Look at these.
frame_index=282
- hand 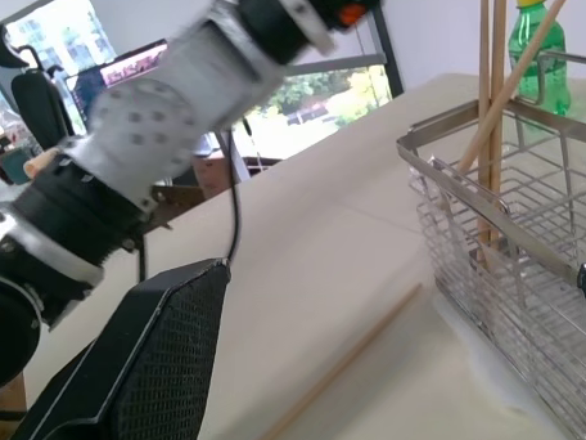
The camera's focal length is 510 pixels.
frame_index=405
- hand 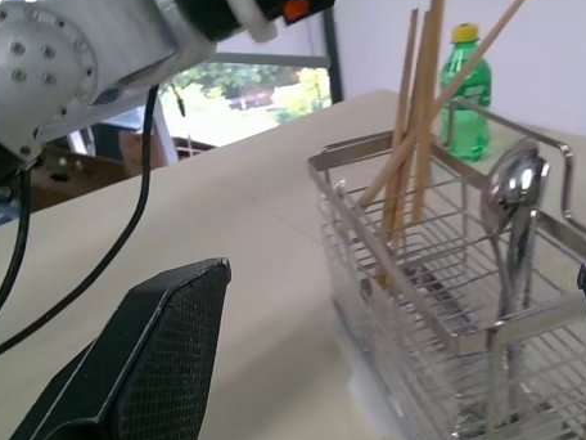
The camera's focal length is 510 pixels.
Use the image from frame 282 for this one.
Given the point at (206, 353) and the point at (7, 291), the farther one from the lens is the point at (7, 291).
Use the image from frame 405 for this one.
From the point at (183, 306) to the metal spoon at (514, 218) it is 19.1 centimetres.
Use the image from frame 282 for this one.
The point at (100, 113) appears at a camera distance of 27.8 centimetres.
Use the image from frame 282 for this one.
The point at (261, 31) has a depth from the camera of 27.4 centimetres.
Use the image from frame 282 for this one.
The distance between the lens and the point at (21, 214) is 26.7 centimetres.
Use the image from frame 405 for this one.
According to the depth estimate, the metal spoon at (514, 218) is 22.7 centimetres from the camera.
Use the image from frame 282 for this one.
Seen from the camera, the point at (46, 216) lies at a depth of 26.6 centimetres.
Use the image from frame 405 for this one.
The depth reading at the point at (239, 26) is 26.4 centimetres.
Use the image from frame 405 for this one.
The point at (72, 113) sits 25.5 centimetres from the camera.
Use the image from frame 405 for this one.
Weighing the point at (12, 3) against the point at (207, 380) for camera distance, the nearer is the point at (207, 380).
